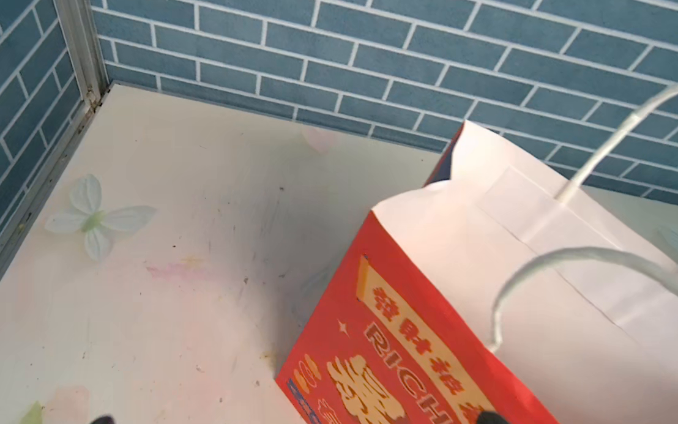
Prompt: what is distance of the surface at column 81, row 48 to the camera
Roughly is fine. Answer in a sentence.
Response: The distance from the camera to the surface at column 81, row 48 is 0.54 m.

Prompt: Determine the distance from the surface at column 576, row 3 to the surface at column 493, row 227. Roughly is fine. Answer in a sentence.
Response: The distance from the surface at column 576, row 3 to the surface at column 493, row 227 is 0.35 m.

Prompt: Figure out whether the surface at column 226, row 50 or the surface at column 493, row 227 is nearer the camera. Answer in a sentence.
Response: Looking at the surface at column 493, row 227 and the surface at column 226, row 50, the camera sits closer to the surface at column 493, row 227.

